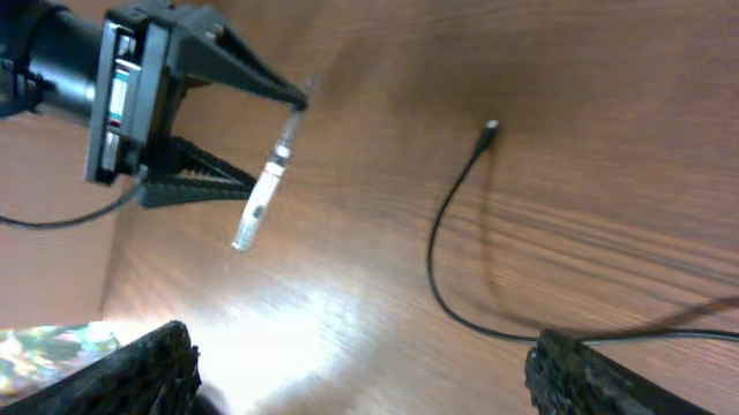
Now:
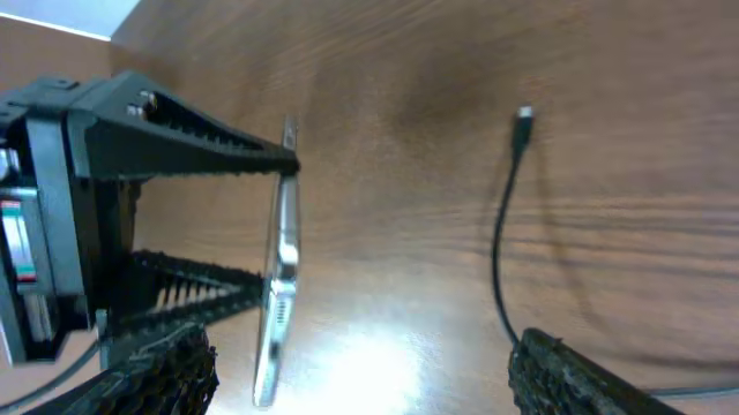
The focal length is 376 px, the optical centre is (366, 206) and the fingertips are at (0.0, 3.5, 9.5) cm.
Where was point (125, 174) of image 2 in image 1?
[194, 74]
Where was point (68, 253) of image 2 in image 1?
[145, 113]
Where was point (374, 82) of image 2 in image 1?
[391, 68]
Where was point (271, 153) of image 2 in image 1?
[290, 91]
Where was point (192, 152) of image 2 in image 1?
[239, 74]
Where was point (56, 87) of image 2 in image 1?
[161, 4]
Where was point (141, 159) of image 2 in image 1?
[206, 68]
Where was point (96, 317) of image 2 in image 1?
[140, 169]
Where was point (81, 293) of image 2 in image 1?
[144, 144]
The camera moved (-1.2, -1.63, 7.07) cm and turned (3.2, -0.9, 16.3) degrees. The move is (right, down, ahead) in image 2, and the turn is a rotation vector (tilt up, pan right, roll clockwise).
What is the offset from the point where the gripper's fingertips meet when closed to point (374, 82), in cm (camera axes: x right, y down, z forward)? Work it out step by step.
In image 1: (391, 68)
Lens distortion: small
Corrected for the turn = (391, 68) rotated by (-3.2, 0.9, -16.3) degrees = (360, 89)
Shift in x = 360 − 374 = -14 px
Pixels from centre = 360 − 366 = -6 px
Depth = (focal length × move right − pixels from centre × move ahead) ÷ shift = (376 × (-1.2) − (-6) × 7.07) ÷ (-14) = (-451.2 − (-42.42)) ÷ (-14) = -408.78 ÷ (-14) = 29.2 cm
Right of the camera = (x − centre x) × depth ÷ focal length = (374 − 366) × 29.2 ÷ 376 = 0.6 cm
Down from the camera = (y − centre y) × depth ÷ focal length = (82 − 206) × 29.2 ÷ 376 = -9.6 cm
From the fingertips = (right, down, depth) − fingertips = (0.6, -9.6, 29.2) − (0.0, 3.5, 9.5) = (0.6, -13.1, 19.7) cm
Is that point where the fingertips would close? no
